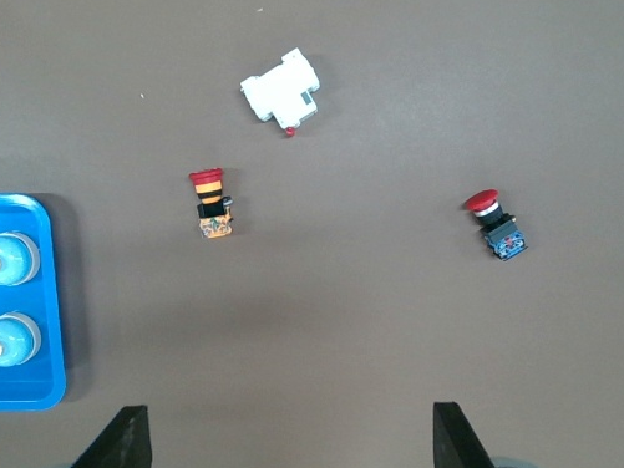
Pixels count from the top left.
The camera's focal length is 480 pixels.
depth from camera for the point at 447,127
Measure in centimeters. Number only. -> 55.3
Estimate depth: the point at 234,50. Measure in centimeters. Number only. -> 54.9
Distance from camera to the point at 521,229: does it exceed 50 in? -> no
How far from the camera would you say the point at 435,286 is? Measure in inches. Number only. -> 22.8
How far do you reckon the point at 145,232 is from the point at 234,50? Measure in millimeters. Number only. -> 238
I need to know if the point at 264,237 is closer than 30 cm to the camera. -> no
